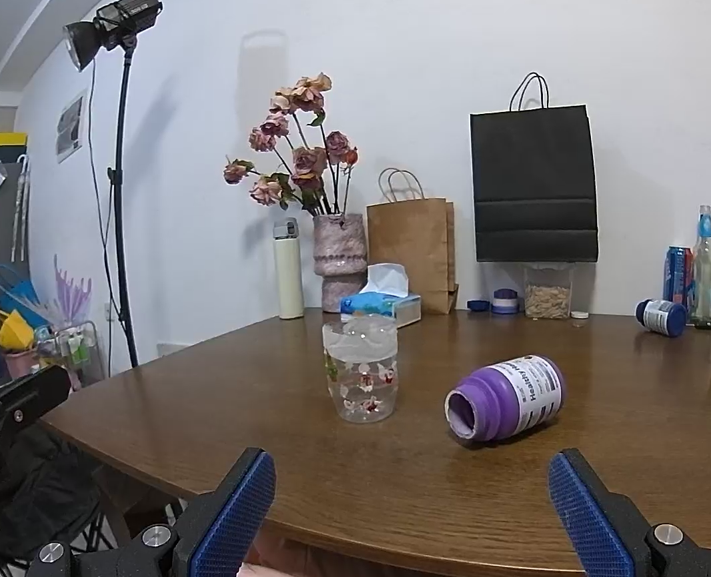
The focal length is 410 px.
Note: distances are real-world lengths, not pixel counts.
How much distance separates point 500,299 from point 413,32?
0.738 meters

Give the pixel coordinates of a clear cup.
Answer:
[361, 370]

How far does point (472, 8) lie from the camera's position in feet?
2.801

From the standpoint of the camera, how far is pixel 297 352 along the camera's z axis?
66.0cm

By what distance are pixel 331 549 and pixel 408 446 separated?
127 mm

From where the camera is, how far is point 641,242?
0.756 meters

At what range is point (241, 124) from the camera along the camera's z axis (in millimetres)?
1205

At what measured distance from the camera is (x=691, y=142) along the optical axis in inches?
26.04

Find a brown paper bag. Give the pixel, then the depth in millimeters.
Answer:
[411,252], 943 millimeters

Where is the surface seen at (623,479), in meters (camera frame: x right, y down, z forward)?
(0.190, 0.134, 0.224)

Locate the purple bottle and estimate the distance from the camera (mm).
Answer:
(505, 396), 297 mm

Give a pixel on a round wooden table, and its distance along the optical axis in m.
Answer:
(651, 474), 0.220 m

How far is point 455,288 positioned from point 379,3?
0.842 metres

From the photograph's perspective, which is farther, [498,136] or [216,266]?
[216,266]

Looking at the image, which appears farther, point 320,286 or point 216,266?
point 216,266

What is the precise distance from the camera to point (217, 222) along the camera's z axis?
129.2 cm

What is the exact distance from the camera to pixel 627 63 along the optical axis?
70.5cm

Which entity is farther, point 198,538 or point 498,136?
point 498,136

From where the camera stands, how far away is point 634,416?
31.6cm

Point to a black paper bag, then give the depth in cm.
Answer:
(533, 179), 74.1 cm

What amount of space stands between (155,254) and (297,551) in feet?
4.592

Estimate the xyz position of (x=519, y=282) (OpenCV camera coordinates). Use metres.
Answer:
(0.381, -0.020, 0.903)
